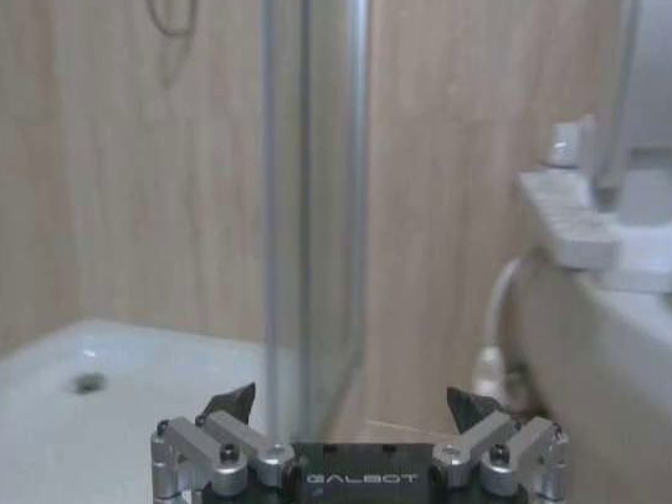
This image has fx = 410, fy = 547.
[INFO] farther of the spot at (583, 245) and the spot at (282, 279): The spot at (282, 279).
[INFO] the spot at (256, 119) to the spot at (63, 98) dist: 60 centimetres.
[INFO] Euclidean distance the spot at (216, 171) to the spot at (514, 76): 75 centimetres.
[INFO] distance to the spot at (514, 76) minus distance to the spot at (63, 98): -26 centimetres.
